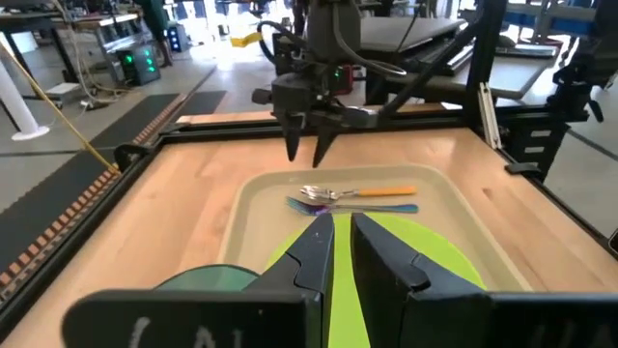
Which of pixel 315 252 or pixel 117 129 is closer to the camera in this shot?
pixel 315 252

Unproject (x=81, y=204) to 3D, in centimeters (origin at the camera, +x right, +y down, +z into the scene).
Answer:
(-149.5, 17.6, 201.2)

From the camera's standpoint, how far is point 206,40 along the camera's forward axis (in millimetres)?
5504

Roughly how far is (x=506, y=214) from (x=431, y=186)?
0.12 m

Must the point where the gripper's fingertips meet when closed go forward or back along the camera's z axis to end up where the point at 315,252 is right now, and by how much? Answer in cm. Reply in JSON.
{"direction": "back", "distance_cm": 3.4}

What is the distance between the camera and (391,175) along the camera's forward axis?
577 mm

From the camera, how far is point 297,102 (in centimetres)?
39.0

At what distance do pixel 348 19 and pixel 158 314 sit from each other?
0.36 meters

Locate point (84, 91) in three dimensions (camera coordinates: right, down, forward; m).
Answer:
(-2.815, -1.064, 3.835)

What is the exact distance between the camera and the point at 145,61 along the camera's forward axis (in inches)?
169.26

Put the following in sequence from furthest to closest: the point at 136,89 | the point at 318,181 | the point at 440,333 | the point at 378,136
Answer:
the point at 136,89 → the point at 378,136 → the point at 318,181 → the point at 440,333

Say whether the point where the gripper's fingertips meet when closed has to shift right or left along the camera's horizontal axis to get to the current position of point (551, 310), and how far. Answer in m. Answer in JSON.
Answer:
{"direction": "right", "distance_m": 0.017}

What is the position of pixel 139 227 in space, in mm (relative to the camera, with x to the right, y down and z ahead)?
(-272, 79, 491)

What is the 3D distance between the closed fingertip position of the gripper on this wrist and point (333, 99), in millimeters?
337

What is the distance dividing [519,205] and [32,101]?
16.206 feet

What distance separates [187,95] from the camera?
384.0 cm

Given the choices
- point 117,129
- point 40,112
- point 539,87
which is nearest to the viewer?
point 539,87

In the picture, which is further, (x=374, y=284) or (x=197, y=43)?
(x=197, y=43)

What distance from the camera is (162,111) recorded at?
3.39 meters

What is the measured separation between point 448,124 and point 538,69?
39.2cm

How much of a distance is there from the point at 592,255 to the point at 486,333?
0.51 m

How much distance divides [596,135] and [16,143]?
513.8cm

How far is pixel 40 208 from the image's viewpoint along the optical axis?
201.2cm

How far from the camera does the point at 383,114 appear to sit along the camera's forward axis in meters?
0.75

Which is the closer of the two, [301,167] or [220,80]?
[301,167]

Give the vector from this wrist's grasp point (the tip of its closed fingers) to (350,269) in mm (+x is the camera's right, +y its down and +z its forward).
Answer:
(39, 98, 289)

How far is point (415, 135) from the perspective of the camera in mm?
725
